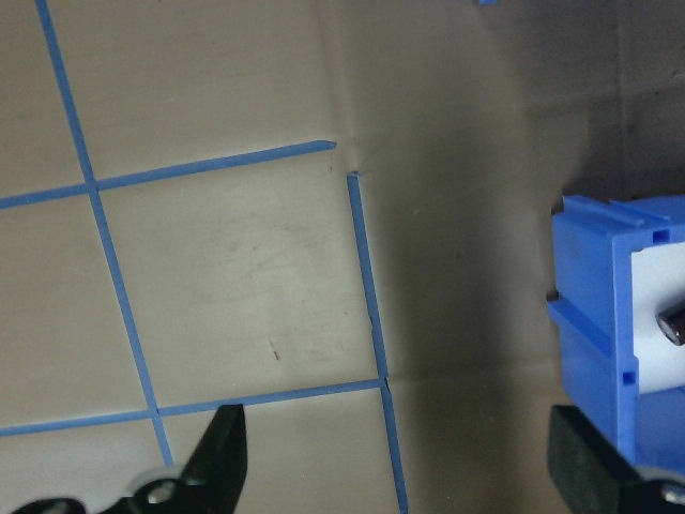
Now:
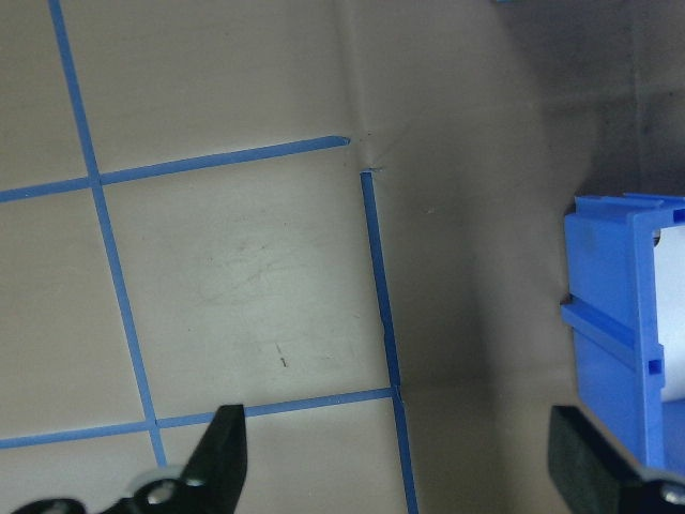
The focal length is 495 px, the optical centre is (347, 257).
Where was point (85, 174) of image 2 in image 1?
[81, 180]
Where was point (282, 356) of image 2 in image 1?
[274, 349]
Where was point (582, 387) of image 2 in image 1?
[563, 379]
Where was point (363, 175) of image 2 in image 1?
[349, 178]
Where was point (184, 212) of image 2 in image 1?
[177, 215]
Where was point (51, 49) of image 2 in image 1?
[42, 58]
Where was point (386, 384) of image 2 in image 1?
[375, 376]
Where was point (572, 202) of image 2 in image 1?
[559, 202]
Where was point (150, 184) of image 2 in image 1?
[143, 189]
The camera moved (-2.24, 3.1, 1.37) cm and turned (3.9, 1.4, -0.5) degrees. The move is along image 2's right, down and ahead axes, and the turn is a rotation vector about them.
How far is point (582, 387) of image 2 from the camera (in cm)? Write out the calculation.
Match in image 1: (563, 379)
Lens distortion: small
Without the rotation = (563, 379) rotated by (-3.9, -1.4, 0.5) degrees = (552, 416)
Shift in x = 552 - 582 = -30 px
Pixels from centre = 552 - 347 = 205 px
Depth = (focal length × move right - pixels from centre × move ahead) / shift = (495 × (-2.24) - 205 × 1.37) / (-30) = (-1108.8 - 280.85) / (-30) = -1389.65 / (-30) = 46.3 cm
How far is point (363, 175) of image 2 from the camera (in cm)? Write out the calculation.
Match in image 1: (349, 178)
Lens distortion: small
Without the rotation = (349, 178) rotated by (-3.9, -1.4, 0.5) degrees = (337, 212)
Shift in y = 212 - 175 = 37 px
Pixels from centre = 212 - 257 = -45 px
Depth = (focal length × move down - pixels from centre × move ahead) / shift = (495 × 3.1 - (-45) × 1.37) / 37 = (1534.5 - (-61.65)) / 37 = 1596.15 / 37 = 43.1 cm
